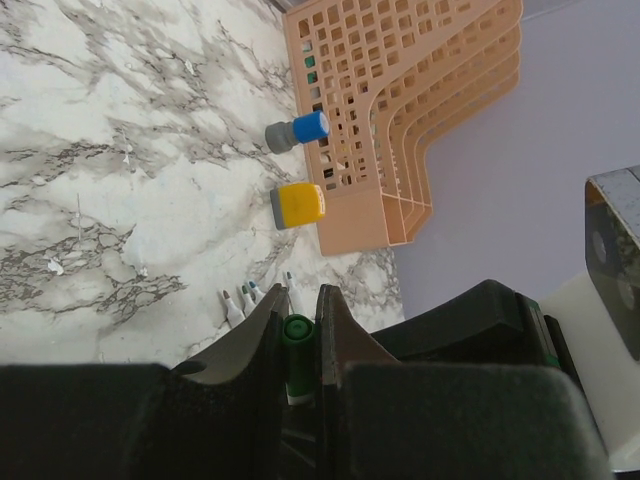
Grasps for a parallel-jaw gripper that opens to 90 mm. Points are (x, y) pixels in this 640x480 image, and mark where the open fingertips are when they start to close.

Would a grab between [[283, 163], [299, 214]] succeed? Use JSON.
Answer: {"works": false, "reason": "finger_hits_object"}

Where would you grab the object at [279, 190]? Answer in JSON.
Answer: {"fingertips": [[291, 168], [298, 244]]}

